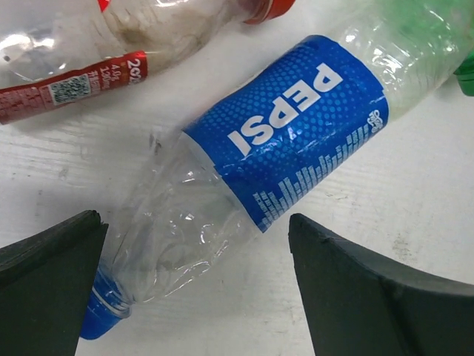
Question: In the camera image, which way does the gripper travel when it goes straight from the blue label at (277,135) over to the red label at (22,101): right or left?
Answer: left

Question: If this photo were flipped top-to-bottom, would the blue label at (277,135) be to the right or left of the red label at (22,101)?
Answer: right

